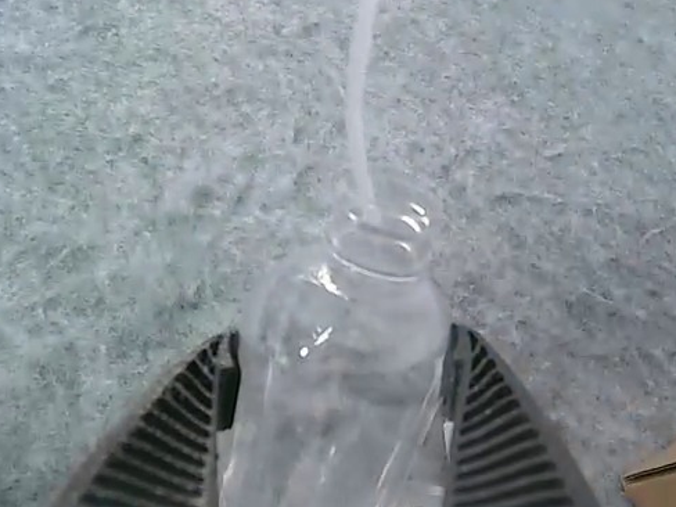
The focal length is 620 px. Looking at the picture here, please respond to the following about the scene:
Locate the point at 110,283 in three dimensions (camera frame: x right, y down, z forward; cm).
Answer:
(-8.8, 1.1, 24.7)

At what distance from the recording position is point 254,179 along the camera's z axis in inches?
11.05

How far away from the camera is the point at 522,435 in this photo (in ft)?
0.322

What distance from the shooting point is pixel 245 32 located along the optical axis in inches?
12.89

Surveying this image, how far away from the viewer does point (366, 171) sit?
293 millimetres

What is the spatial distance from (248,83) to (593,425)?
0.220 m

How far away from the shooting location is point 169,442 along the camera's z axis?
0.316 feet

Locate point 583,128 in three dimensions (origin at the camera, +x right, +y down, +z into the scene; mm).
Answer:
(134, -68, 333)

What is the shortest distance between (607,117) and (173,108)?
23.1 centimetres

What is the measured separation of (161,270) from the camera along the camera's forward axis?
25.2 cm

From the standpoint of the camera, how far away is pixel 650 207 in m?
0.312

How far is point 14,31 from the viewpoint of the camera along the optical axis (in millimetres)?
303

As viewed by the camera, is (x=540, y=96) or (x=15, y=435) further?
(x=540, y=96)

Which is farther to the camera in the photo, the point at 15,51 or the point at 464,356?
the point at 15,51

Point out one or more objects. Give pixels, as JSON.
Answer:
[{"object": "clear bottle", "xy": [348, 327]}]

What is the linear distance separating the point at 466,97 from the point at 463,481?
10.60 inches

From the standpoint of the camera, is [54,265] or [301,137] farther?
[301,137]

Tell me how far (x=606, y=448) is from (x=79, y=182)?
23.9cm
